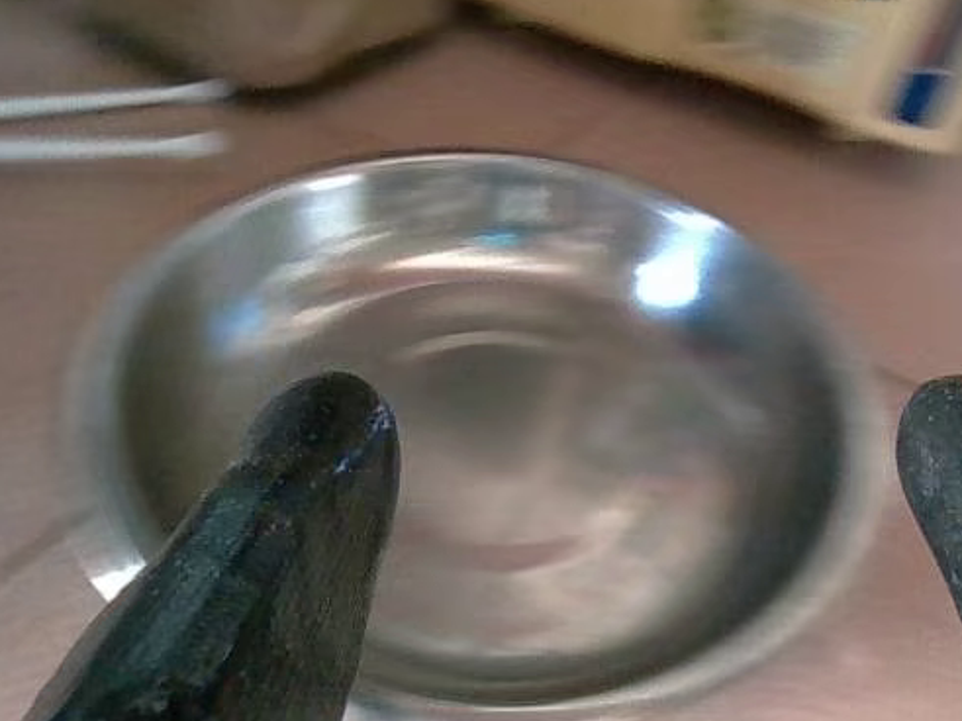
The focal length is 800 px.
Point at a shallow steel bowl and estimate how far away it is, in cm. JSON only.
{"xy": [641, 490], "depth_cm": 19.2}
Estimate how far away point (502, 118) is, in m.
0.299
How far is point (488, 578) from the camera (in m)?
0.170
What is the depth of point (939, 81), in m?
0.273
